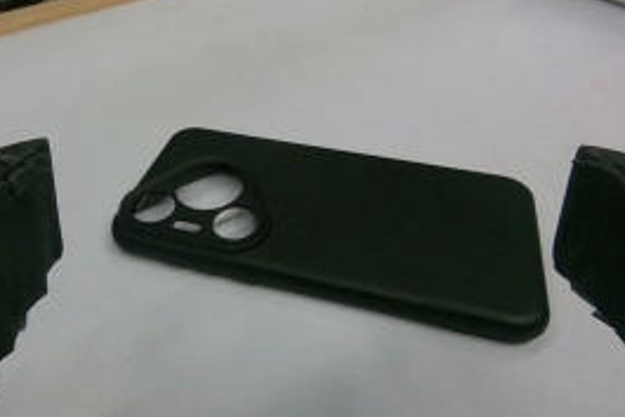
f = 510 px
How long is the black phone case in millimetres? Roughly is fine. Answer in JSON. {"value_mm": 162}
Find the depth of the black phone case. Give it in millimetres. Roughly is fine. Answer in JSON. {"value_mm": 197}
